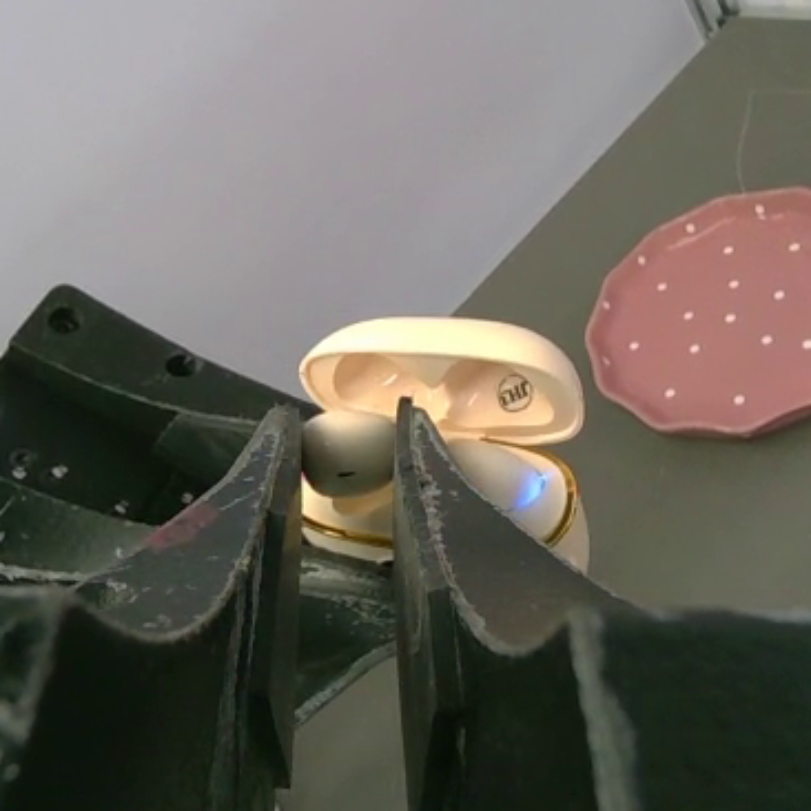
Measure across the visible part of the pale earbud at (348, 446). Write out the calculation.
Physical size ≈ 1.4 cm
Endpoints: (348, 411), (348, 497)
Size in the image = 497 − 411 = 86 px
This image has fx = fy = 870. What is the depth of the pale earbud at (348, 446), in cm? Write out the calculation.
Depth = focal length × physical size ÷ size in the image = 870 × 1.4 ÷ 86 = 14.2 cm
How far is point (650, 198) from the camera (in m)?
0.69
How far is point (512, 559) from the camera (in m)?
0.09
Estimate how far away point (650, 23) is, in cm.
80.8
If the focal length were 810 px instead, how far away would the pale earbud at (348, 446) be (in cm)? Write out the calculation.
Depth = focal length × physical size ÷ size in the image = 810 × 1.4 ÷ 86 = 13.2 cm
